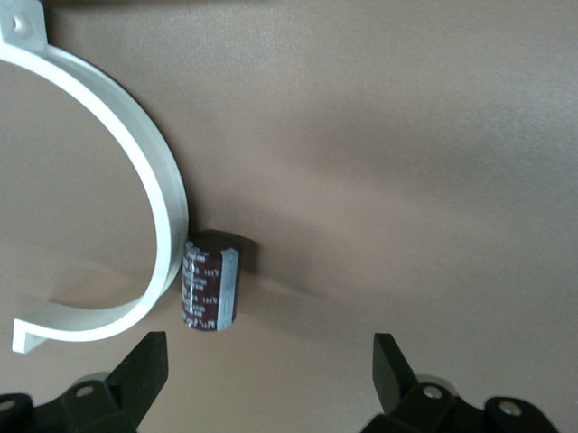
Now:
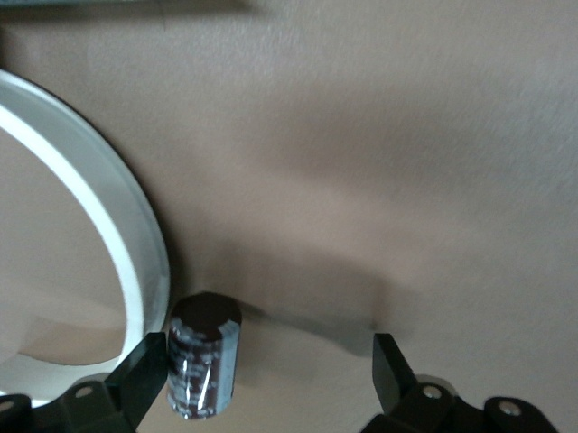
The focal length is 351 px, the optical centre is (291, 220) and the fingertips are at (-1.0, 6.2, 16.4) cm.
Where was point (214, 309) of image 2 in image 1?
[220, 240]
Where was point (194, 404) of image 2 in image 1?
[198, 315]
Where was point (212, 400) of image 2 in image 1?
[213, 314]
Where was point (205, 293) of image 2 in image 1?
[215, 231]
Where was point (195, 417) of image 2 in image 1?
[199, 327]
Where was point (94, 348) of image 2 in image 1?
[120, 292]
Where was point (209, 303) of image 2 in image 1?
[217, 236]
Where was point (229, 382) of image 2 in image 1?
[230, 304]
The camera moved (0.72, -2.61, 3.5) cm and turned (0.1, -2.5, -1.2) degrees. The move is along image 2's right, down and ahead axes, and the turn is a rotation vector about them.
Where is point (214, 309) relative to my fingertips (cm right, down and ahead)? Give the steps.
In image 1: (220, 240)
Lens distortion: small
Corrected for the turn = (220, 240) rotated by (-0.1, 2.5, 1.2) degrees = (235, 239)
Disparity in y = 239 - 309 = -70 px
Pixels from centre = 239 - 220 = 19 px
Depth = (focal length × move down - pixels from centre × move ahead) / disparity = (351 × (-2.61) - 19 × 3.5) / (-70) = (-916.11 - 66.5) / (-70) = -982.61 / (-70) = 14.0 cm
Right of the camera = (x - centre x) × depth / focal length = (214 - 291) × 14.0 / 351 = -3.1 cm
Down from the camera = (y - centre y) × depth / focal length = (309 - 220) × 14.0 / 351 = 3.5 cm
From the fingertips = (right, down, depth) - fingertips = (-3.1, 3.5, 14.0) - (-1.0, 6.2, 16.4) = (-2.1, -2.7, -2.4) cm
Would the fingertips close on that exact spot? no
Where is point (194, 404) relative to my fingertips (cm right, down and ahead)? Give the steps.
In image 1: (198, 315)
Lens distortion: small
Corrected for the turn = (198, 315) rotated by (-0.1, 2.5, 1.2) degrees = (212, 313)
Disparity in y = 313 - 404 = -91 px
Pixels from centre = 313 - 220 = 93 px
Depth = (focal length × move down - pixels from centre × move ahead) / disparity = (351 × (-2.61) - 93 × 3.5) / (-91) = (-916.11 - 325.5) / (-91) = -1241.61 / (-91) = 13.6 cm
Right of the camera = (x - centre x) × depth / focal length = (194 - 291) × 13.6 / 351 = -3.8 cm
Down from the camera = (y - centre y) × depth / focal length = (404 - 220) × 13.6 / 351 = 7.1 cm
From the fingertips = (right, down, depth) - fingertips = (-3.8, 7.1, 13.6) - (-1.0, 6.2, 16.4) = (-2.8, 0.9, -2.8) cm
Would the fingertips close on that exact spot? maybe
